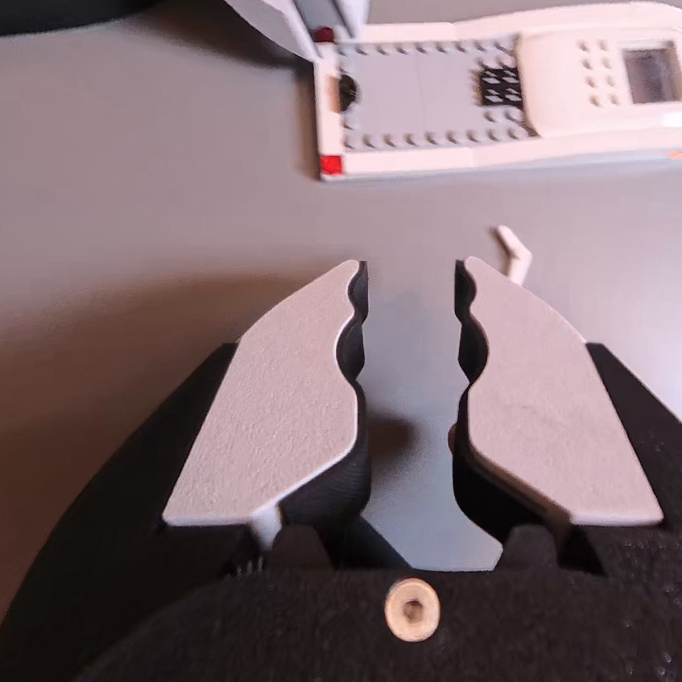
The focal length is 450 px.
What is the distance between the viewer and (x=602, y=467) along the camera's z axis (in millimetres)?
66

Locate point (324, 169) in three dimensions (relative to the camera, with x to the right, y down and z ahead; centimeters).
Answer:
(-0.5, -6.6, 16.7)

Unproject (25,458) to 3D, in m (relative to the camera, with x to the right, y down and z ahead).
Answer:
(-0.102, 0.037, 0.175)

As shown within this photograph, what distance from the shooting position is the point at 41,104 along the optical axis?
188mm

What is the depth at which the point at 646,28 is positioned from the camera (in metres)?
0.153

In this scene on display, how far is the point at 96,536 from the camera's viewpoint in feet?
0.228

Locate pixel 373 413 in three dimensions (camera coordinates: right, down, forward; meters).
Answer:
(0.013, 0.024, 0.163)

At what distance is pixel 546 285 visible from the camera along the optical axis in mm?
160

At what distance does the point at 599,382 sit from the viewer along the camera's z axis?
79 mm

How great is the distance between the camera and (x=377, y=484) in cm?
16.1

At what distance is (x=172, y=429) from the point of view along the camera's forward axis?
8.3cm

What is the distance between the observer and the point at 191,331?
6.81 inches

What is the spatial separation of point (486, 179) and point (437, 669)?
160 millimetres

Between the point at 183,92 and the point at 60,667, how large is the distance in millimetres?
186
